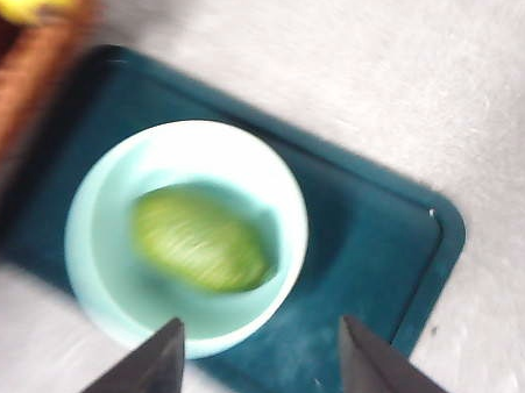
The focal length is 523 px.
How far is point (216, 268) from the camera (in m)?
0.272
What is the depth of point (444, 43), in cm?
33.0
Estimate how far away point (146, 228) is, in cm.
27.9
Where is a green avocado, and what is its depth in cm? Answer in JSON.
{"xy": [201, 239], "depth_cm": 27.2}
